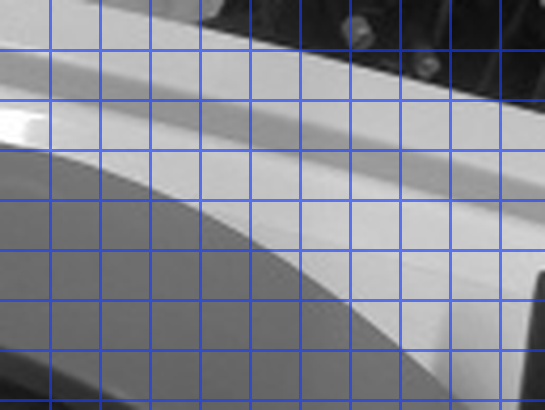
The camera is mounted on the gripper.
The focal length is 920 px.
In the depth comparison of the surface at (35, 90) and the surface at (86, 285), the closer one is the surface at (86, 285).
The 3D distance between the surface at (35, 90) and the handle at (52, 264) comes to 8.7 centimetres.
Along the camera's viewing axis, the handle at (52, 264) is 7.2 centimetres out.
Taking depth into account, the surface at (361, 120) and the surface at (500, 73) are 7.5 centimetres apart.
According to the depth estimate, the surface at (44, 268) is 7.2 centimetres from the camera.
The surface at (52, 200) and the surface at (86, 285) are 1.0 centimetres apart.
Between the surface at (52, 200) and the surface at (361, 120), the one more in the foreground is the surface at (52, 200).
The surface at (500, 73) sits 21.2 centimetres from the camera.
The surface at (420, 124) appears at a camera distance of 15.0 centimetres.
